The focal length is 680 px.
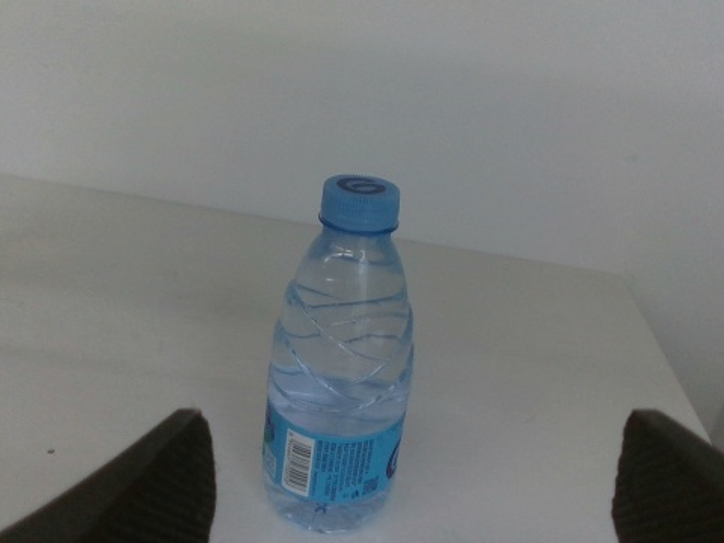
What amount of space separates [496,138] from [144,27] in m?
0.326

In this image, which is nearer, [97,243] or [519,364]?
[519,364]

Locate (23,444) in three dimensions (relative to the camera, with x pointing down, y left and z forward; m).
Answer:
(0.086, 0.169, 0.350)

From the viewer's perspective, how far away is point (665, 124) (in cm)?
59.1

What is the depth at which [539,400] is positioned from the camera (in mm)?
443

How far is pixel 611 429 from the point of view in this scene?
42.5 cm

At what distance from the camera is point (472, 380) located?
453 millimetres

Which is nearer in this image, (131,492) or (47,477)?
(131,492)

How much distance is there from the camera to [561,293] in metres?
0.595

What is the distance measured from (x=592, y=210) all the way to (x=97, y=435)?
0.465m

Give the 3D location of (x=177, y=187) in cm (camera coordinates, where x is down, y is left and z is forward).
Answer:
(-8.1, 17.9, 66.9)

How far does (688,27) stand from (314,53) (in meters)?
0.314

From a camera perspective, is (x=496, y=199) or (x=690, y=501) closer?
(x=690, y=501)

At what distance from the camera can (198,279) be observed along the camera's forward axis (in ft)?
1.744

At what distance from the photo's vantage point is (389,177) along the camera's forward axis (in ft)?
2.098

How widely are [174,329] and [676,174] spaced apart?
452 millimetres

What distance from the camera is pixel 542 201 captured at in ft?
2.074
